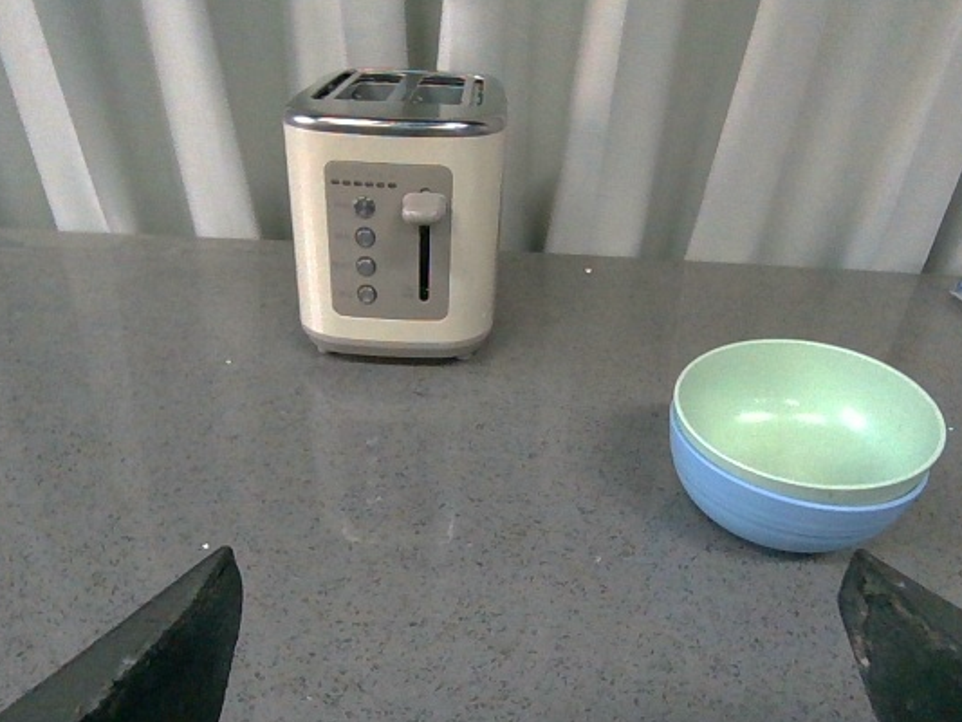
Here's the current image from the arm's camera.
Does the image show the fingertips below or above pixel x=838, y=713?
In the image, the fingertips are above pixel x=838, y=713.
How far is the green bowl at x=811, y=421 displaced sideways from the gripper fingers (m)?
For the green bowl at x=811, y=421: 0.201 metres to the right.
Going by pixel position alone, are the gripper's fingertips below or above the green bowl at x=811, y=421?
In the picture, the gripper's fingertips are below the green bowl at x=811, y=421.
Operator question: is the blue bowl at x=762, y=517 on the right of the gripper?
yes
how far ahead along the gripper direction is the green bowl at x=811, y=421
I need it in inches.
11.9 inches from the fingertips.
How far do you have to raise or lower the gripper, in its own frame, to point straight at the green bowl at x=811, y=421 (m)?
The gripper's vertical error to the green bowl at x=811, y=421, expressed in its own frame, is 0.148 metres down.
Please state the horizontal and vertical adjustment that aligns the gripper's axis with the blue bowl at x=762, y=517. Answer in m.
To line the gripper up with the blue bowl at x=762, y=517 in its own frame, it should move 0.136 metres to the right and 0.146 metres down.
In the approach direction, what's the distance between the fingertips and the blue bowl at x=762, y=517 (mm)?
The blue bowl at x=762, y=517: 204 millimetres.
